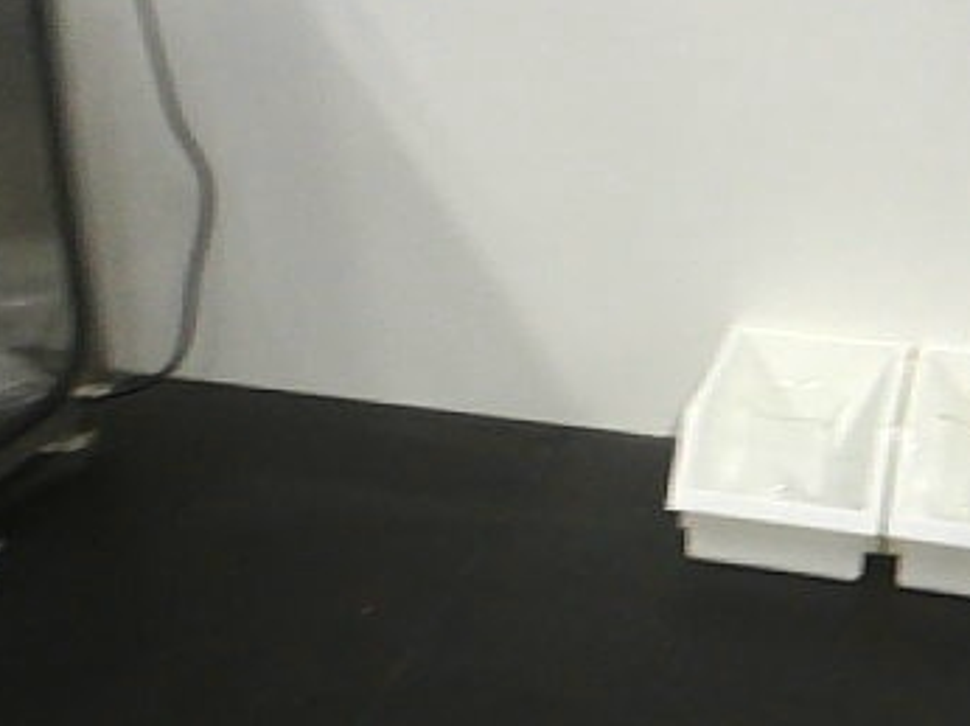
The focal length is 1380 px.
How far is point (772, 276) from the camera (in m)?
1.215
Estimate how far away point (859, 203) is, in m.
1.166
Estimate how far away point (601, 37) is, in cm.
118.3
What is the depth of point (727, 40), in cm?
114.9
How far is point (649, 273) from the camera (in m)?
1.253
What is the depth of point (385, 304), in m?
1.350
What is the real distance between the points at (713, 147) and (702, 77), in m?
0.060
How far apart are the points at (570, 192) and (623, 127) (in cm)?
7.9
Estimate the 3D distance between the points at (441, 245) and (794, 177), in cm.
34.7
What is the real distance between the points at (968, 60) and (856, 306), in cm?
22.1
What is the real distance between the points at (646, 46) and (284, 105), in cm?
35.8
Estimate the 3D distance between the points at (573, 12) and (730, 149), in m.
0.179
